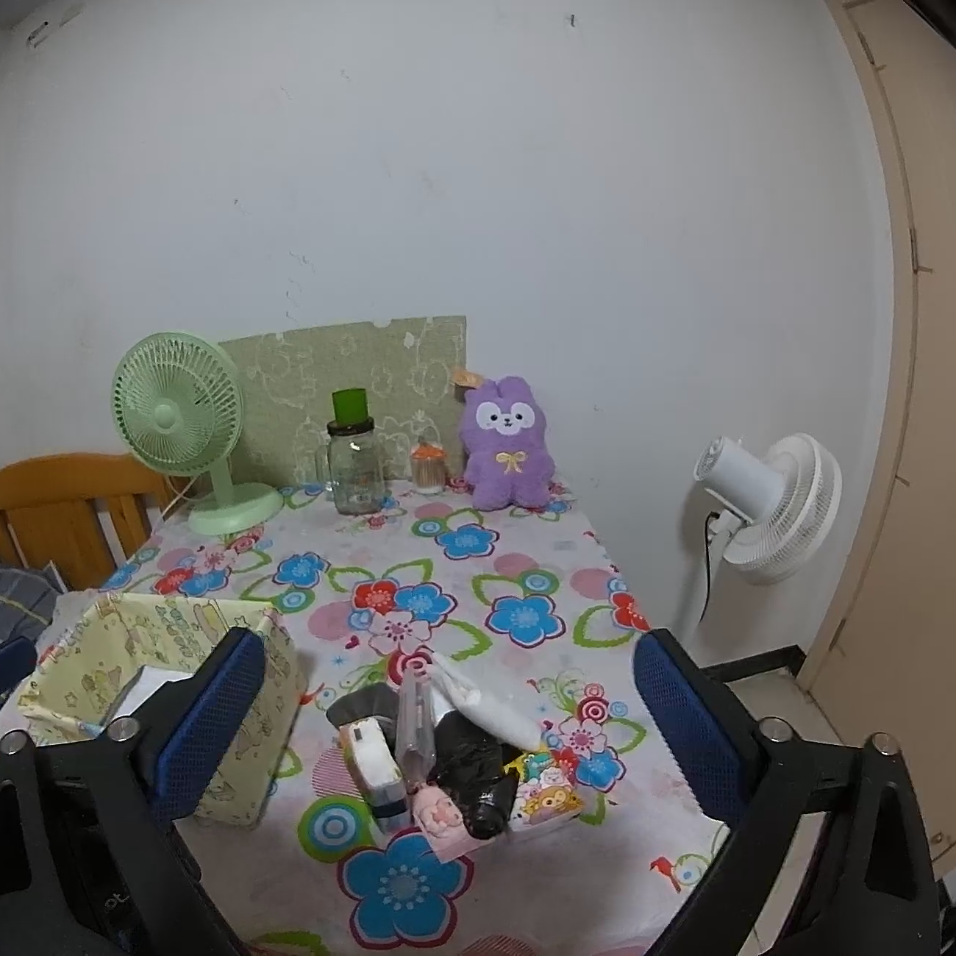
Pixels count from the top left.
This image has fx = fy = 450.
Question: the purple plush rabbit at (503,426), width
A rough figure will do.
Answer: About 12 centimeters.

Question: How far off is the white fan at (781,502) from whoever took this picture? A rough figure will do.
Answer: About 61 centimeters.

